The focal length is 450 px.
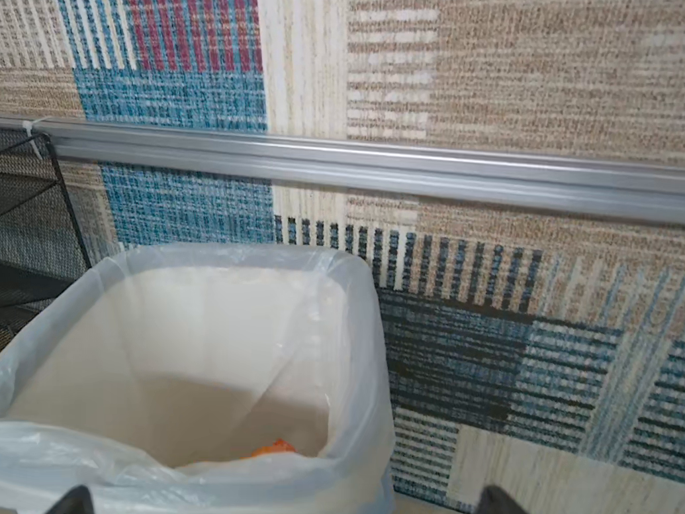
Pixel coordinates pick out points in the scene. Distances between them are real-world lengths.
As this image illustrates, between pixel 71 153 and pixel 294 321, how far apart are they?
0.914 ft

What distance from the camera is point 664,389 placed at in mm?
425

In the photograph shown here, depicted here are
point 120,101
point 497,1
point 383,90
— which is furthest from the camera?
point 120,101

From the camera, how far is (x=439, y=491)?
54.5cm

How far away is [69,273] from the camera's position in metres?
0.561

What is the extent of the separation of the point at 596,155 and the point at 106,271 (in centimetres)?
39.8

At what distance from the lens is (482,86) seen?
0.348m

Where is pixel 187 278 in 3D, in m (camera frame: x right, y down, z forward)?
(-0.150, 0.019, 0.413)

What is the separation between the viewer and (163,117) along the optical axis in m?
0.428

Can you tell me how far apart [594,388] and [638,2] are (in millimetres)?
298

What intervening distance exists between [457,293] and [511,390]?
4.47 inches

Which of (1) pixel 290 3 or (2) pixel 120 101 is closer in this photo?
(1) pixel 290 3

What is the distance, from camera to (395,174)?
0.362 m

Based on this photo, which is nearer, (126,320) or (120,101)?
(126,320)

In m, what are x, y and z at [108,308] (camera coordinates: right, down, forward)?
(-0.208, 0.043, 0.372)

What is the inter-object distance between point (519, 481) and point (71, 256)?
0.588m

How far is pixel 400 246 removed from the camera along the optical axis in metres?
0.431

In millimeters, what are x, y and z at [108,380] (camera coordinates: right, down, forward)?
(-212, 104, 377)

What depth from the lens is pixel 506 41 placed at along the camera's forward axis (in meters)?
0.331

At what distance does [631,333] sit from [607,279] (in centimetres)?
5.4

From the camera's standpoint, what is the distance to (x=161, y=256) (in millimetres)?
404

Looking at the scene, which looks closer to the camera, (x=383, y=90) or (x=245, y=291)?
(x=383, y=90)

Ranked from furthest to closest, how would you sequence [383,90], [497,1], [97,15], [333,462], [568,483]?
[568,483] > [97,15] > [383,90] > [497,1] > [333,462]
